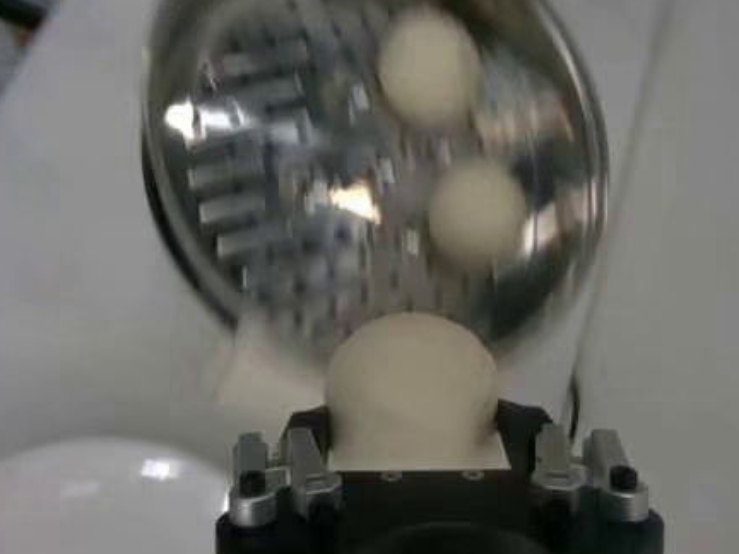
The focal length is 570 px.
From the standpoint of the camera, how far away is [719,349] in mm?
481

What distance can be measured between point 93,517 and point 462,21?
472 mm

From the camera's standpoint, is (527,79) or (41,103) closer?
(527,79)

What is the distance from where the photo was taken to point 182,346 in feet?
1.575

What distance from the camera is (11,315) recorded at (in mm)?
443

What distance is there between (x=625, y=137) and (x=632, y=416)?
348mm

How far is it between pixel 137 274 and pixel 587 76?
38.6 centimetres

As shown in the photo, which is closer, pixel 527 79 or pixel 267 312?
pixel 267 312

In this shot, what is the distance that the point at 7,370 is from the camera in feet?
1.430

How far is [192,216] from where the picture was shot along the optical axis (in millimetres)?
356

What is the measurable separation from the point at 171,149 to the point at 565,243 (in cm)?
26.5

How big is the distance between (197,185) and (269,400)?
5.76 inches

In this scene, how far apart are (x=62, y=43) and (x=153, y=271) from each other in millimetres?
210

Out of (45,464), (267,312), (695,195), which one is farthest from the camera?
(695,195)

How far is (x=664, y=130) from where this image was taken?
66.0cm

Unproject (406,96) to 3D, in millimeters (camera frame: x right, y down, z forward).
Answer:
(26, -127, 399)

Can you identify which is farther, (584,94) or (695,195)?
(695,195)

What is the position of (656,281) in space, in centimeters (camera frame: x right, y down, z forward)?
(30.3, 0.5, 58.1)

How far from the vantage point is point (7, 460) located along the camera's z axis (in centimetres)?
40.7

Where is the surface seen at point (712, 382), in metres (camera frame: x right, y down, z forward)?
(0.298, 0.091, 0.473)

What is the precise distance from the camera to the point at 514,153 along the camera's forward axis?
1.381 feet

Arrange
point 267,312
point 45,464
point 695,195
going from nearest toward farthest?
point 267,312
point 45,464
point 695,195

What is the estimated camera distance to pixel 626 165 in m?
0.679
